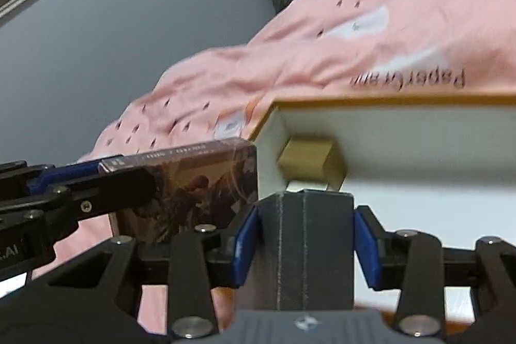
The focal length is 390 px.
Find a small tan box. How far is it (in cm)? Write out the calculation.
Pixel: (312, 165)
Opposite edges: (279, 155), (347, 165)
Size in pixels = sqrt((347 - 279)^2 + (165 - 155)^2) = 69 px
Actual size: about 8.3 cm
Depth = focal length * actual size / size in pixels = 390 * 8.3 / 69 = 46.9 cm
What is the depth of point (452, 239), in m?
0.358
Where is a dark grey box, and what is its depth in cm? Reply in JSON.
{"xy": [309, 260], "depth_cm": 12.2}
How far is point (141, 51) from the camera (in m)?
1.536
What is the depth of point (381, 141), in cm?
42.7
